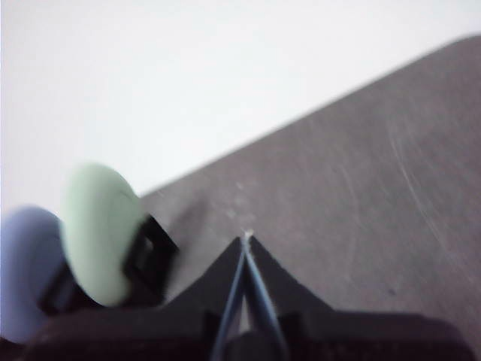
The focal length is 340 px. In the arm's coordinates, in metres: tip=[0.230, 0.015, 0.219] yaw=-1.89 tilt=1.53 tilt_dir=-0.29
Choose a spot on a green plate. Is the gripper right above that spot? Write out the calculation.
Green plate: at (98, 233)
Spot straight below the gripper: below the image
Error right in the image ≈ -0.226 m
Error up in the image ≈ 0.238 m
Image right, in the arm's axes = (cos(yaw), sin(yaw)) = (cos(-1.89), sin(-1.89)) = (-0.314, -0.949)
Image up, in the arm's axes = (-sin(yaw), cos(yaw)) = (0.949, -0.314)
Move = error right × image right + error up × image up = -0.226 × (-0.314, -0.949) + 0.238 × (0.949, -0.314) = (0.297, 0.140) m
New position = tip + move = (0.230, 0.015) + (0.297, 0.140) = (0.527, 0.155) m
Distance to move = √(0.297² + 0.140²) = 0.328 m
Lined up (within 0.02 m)? 0.328 ≥ 0.02, so no
